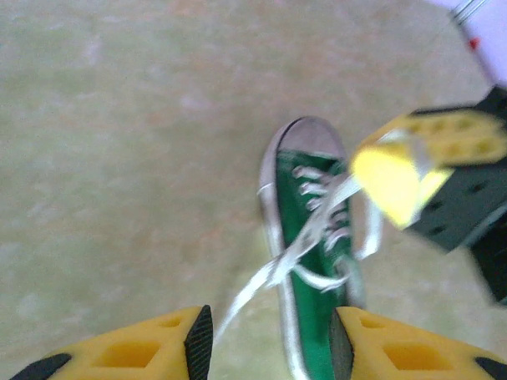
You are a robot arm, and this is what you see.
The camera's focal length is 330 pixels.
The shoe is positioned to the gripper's right.
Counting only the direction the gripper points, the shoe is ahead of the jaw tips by 9 inches.
